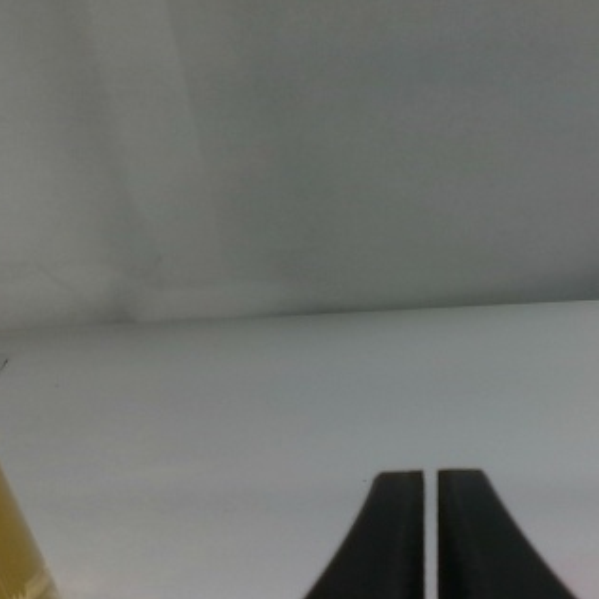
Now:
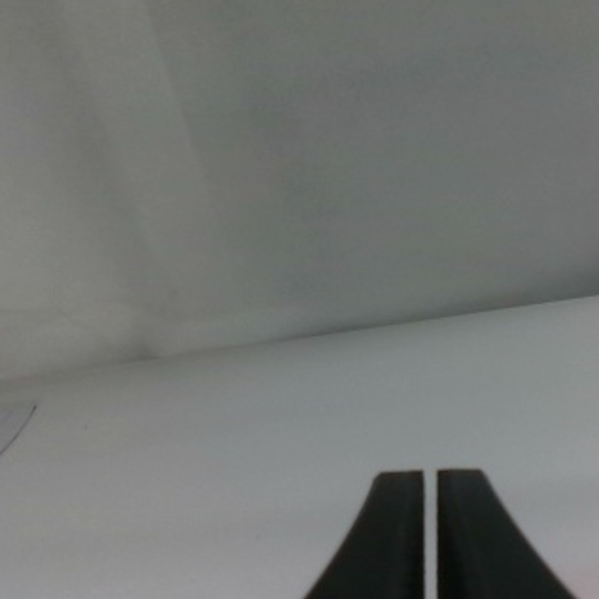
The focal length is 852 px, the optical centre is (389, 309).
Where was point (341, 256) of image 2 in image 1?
[332, 237]
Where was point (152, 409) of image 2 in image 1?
[126, 373]
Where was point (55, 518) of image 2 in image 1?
[19, 473]
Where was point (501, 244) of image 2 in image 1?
[494, 241]
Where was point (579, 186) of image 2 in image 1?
[577, 189]
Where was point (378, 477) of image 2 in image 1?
on the gripper
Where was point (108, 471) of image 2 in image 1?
[77, 431]
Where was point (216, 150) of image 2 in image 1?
[217, 117]
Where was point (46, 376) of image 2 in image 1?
[20, 332]
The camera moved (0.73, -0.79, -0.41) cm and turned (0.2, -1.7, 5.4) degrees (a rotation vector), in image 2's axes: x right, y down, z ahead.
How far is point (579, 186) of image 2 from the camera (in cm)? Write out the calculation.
Same point in image 1: (577, 189)
Lens distortion: small
Without the rotation = (577, 189) rotated by (-0.2, 1.7, -5.4) degrees = (591, 173)
Parallax in y = 173 − 186 = -13 px
Pixels from centre = 173 − 309 = -136 px
Depth = (focal length × move down − pixels from centre × move ahead) ÷ parallax = (852 × (-0.79) − (-136) × (-0.41)) ÷ (-13) = (-673.08 − 55.76) ÷ (-13) = -728.84 ÷ (-13) = 56.1 cm
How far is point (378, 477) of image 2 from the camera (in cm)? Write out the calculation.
Same point in image 1: it moves with the camera, so can't triangulate
Depth ≈ 44.0 cm
